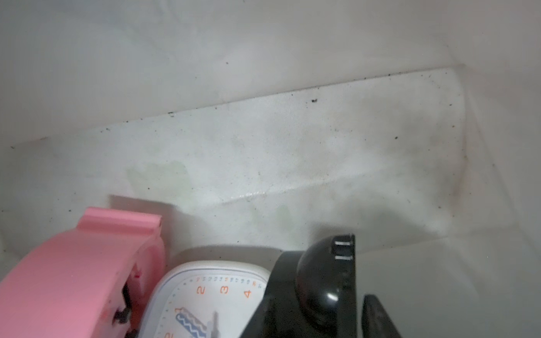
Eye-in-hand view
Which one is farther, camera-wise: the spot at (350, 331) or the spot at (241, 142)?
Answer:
spot at (241, 142)
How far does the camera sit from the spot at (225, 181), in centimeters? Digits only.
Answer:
16.4
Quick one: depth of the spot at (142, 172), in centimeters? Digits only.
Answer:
16.4
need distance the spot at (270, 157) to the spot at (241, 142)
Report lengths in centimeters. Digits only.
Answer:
1.9
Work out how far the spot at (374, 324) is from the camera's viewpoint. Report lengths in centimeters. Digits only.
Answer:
8.0
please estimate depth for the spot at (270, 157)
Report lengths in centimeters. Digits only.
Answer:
16.2
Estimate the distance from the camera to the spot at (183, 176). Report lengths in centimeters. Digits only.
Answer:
16.4
